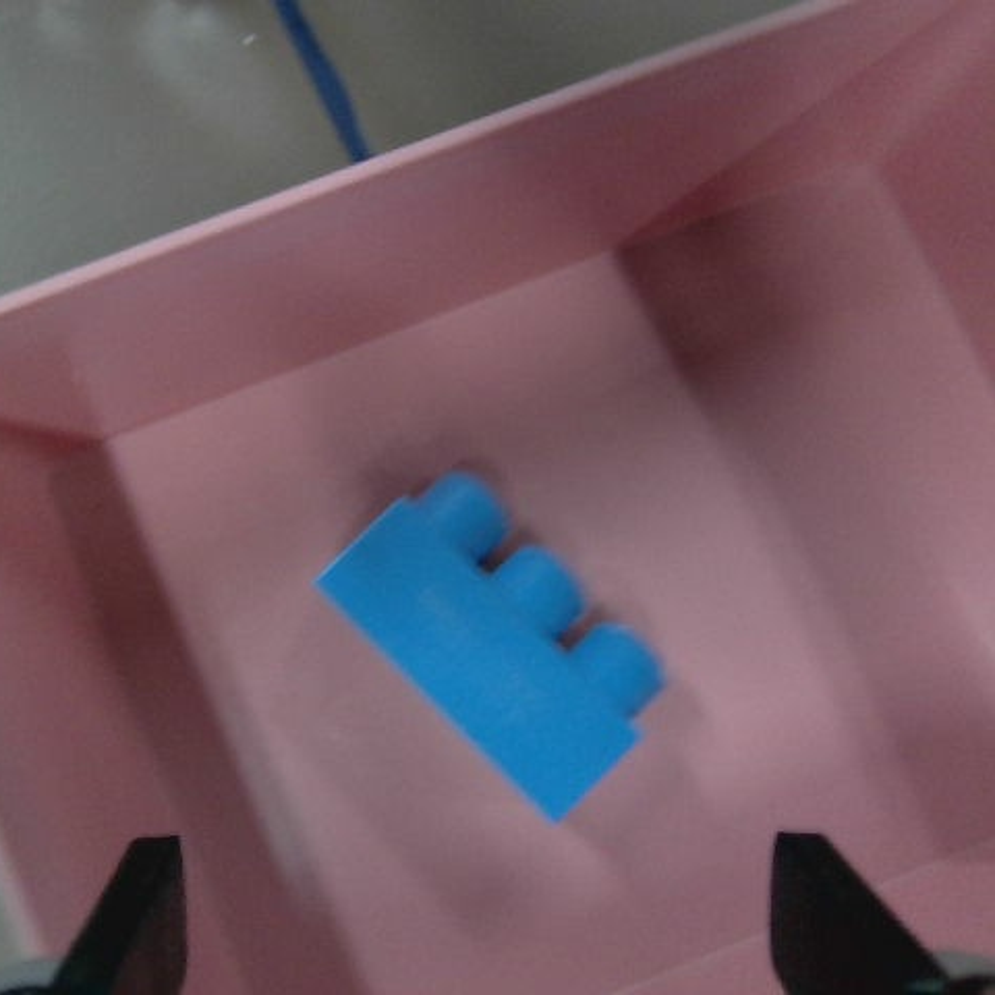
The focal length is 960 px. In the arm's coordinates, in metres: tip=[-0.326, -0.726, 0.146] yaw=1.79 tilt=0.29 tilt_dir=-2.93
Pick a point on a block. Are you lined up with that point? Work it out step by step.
Block: at (473, 633)
Spot straight below the gripper: (452, 762)
Offset right in the image ≈ 0.007 m
Offset up in the image ≈ 0.039 m
Image right, in the arm's axes = (cos(yaw), sin(yaw)) = (cos(1.79), sin(1.79)) = (-0.217, 0.976)
Image up, in the arm's axes = (-sin(yaw), cos(yaw)) = (-0.976, -0.217)
Move = offset right · image right + offset up · image up = 0.007 · (-0.217, 0.976) + 0.039 · (-0.976, -0.217) = (-0.040, -0.002) m
New position = tip + move = (-0.326, -0.726) + (-0.040, -0.002) = (-0.366, -0.728) m
Length of the move = √((-0.040)² + (-0.002)²) = 0.040 m
Lined up (within 0.02 m)? 0.040 ≥ 0.02, so no
